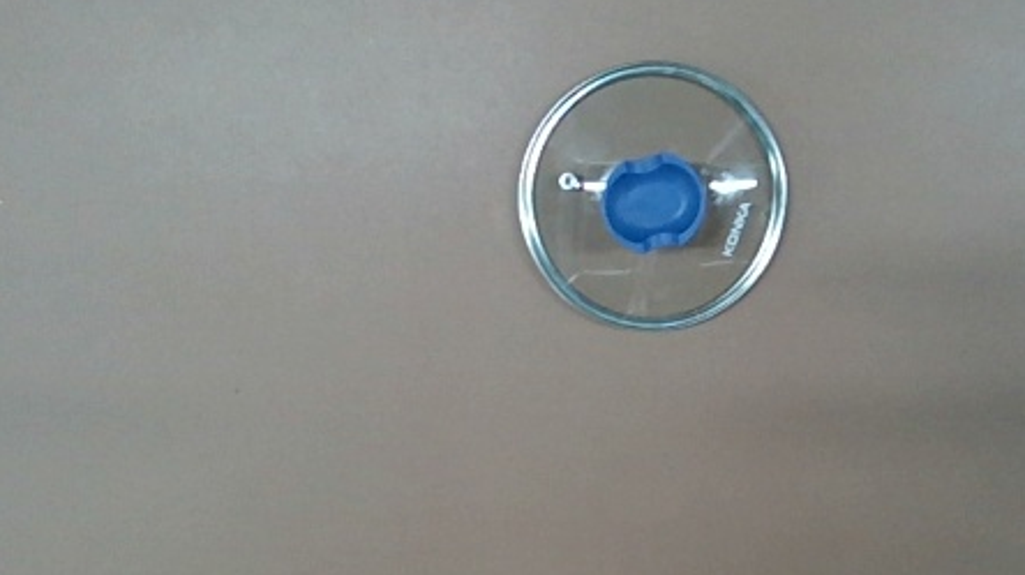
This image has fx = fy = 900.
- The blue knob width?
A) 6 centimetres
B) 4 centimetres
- A)
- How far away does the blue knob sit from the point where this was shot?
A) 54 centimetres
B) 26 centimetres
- A)
